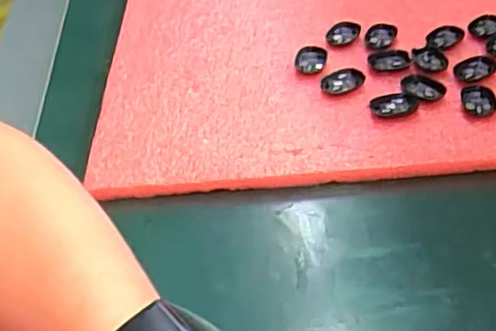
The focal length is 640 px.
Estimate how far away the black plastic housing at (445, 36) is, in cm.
41.8
